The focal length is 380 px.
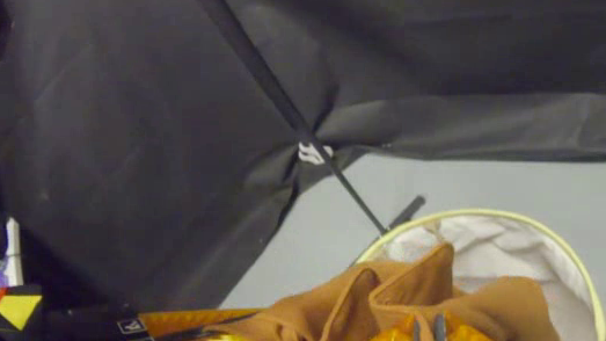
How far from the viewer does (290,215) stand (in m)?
1.28

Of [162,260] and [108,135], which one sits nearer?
[108,135]

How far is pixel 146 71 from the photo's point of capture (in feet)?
3.21

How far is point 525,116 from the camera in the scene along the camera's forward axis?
35.61 inches

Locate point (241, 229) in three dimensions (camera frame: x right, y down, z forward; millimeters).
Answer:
(-234, 237, 1350)

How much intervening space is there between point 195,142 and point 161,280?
62.1 centimetres

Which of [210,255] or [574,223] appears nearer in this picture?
[574,223]

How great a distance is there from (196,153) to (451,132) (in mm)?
828

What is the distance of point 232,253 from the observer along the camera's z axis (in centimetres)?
132.6

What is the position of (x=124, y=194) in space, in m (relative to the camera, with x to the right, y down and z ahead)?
(-0.624, 0.085, 1.168)

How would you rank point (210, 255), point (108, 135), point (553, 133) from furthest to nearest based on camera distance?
point (210, 255) → point (108, 135) → point (553, 133)

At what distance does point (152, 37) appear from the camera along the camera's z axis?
917mm

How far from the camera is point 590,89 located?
72.5 centimetres

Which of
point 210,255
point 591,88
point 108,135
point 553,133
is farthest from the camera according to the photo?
point 210,255

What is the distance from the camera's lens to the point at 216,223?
137.0cm

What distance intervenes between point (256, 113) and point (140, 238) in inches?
26.31

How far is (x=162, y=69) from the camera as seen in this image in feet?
3.21

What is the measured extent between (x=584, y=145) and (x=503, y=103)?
0.31m

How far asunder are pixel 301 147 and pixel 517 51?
71.9 cm

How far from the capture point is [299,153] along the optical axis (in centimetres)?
120.9

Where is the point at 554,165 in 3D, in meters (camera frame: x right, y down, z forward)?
(0.749, -0.020, 0.932)

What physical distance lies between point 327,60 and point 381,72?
16.1cm

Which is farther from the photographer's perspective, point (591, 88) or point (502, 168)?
point (502, 168)
